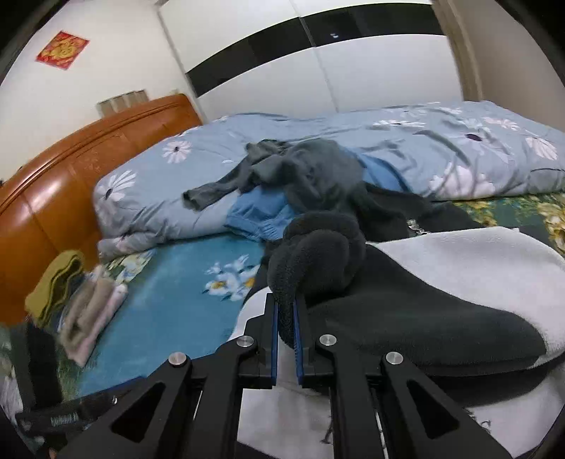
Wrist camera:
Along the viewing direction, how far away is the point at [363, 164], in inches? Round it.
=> ~11 inches
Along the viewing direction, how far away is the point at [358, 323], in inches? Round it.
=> ~4 inches
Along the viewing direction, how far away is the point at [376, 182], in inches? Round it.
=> ~11 inches
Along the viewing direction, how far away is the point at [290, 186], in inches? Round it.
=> ~14 inches
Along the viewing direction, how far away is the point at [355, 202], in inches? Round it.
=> ~10 inches
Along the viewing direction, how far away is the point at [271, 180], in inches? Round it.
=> ~14 inches
